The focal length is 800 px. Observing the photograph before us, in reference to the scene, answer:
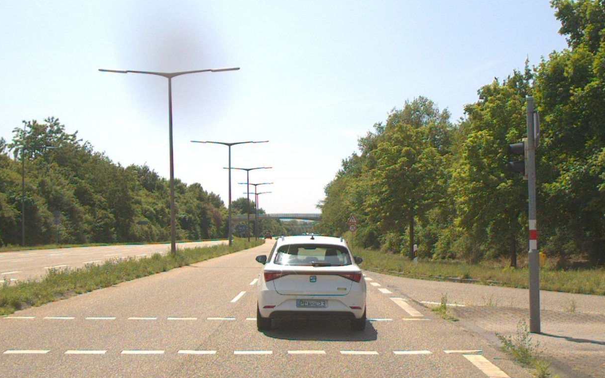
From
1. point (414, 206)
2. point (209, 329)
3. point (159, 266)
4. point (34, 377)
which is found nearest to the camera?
point (34, 377)

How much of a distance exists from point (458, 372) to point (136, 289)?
44.4 ft

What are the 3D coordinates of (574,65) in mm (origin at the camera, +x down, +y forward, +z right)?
(-4612, 31414, 10666)

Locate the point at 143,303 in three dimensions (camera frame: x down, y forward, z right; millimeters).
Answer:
(2295, 16785, -3339)

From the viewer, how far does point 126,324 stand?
13.1 m

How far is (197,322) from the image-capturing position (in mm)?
13504

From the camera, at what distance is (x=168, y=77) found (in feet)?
129

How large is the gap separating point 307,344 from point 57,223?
2654 inches

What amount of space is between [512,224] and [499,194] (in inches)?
62.2

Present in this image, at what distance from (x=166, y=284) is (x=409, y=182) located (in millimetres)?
20375

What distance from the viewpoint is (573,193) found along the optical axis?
1242 inches

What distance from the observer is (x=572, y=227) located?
32.3 meters

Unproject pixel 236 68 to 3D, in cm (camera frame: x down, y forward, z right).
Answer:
(-562, 3953, -323)

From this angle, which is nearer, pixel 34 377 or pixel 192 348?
pixel 34 377

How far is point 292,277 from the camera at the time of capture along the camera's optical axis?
452 inches

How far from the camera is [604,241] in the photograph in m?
33.6

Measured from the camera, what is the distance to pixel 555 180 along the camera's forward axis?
33160mm

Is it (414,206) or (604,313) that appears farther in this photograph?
(414,206)

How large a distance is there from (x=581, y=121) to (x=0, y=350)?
87.0 ft

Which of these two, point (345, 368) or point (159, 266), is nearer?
point (345, 368)

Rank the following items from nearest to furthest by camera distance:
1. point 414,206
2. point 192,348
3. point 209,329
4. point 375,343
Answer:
point 192,348 < point 375,343 < point 209,329 < point 414,206

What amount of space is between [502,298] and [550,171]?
50.1ft

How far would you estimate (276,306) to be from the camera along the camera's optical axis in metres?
11.4
